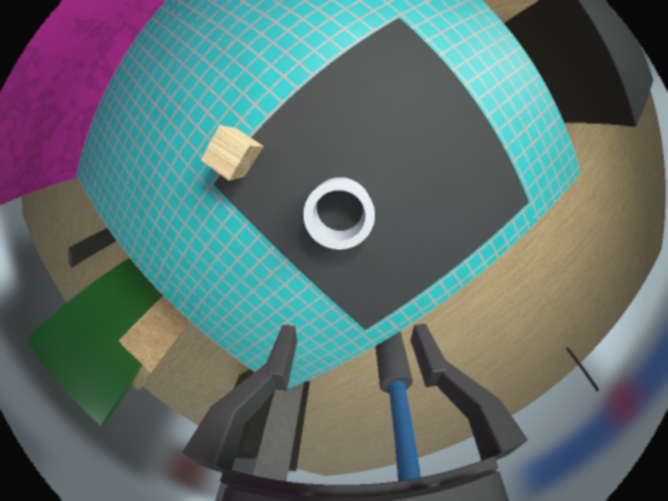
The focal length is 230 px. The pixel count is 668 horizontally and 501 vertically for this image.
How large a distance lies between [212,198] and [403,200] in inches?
13.20

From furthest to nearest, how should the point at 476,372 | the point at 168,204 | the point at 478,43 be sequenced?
the point at 476,372 → the point at 168,204 → the point at 478,43

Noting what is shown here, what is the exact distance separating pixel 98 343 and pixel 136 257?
2.133 ft

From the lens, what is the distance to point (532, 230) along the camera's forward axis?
1.15 m

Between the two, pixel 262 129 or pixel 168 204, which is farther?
pixel 168 204

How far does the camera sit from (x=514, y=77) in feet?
0.80

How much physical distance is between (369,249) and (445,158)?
0.20 metres

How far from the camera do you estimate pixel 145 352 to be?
0.74 m

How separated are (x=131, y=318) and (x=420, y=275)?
123.6 centimetres

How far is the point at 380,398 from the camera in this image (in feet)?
6.14

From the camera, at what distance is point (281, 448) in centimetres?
109.7

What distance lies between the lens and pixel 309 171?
1.130 feet

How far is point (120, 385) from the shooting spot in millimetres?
536

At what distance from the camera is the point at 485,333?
150.5 cm

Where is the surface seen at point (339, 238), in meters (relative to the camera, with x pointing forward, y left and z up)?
(0.349, -0.009, 0.019)

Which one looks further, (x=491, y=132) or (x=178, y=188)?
(x=178, y=188)

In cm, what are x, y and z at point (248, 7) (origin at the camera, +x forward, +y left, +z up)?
(22.1, 15.2, 43.4)
